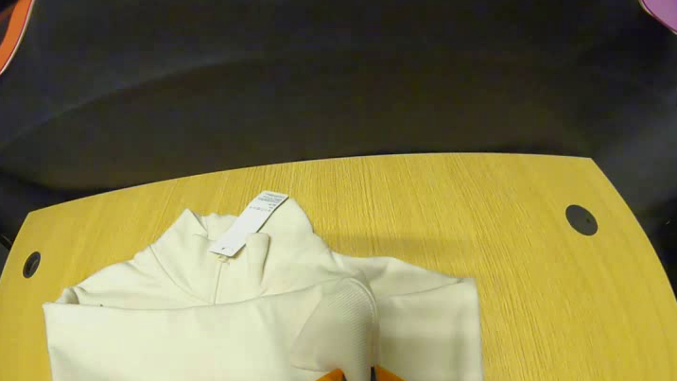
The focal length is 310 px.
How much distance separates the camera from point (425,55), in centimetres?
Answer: 24.3 cm
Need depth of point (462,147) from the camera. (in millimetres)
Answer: 360 mm
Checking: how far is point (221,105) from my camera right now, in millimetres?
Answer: 274 mm
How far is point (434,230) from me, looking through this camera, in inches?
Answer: 11.4 in
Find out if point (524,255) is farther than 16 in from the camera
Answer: No
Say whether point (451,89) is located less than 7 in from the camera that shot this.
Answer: No
